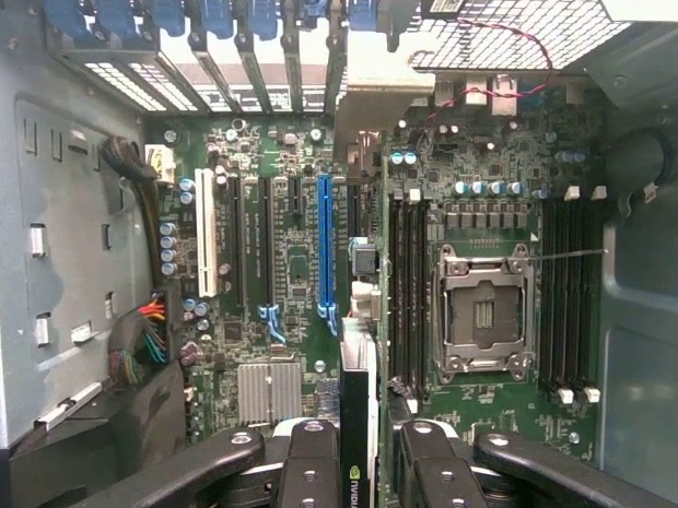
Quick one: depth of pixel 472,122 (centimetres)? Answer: 30.6
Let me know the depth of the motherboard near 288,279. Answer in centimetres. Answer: 30.6
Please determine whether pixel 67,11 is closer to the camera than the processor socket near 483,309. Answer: Yes
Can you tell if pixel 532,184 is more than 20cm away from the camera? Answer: Yes
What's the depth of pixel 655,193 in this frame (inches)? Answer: 10.7
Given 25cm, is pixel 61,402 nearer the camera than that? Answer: Yes
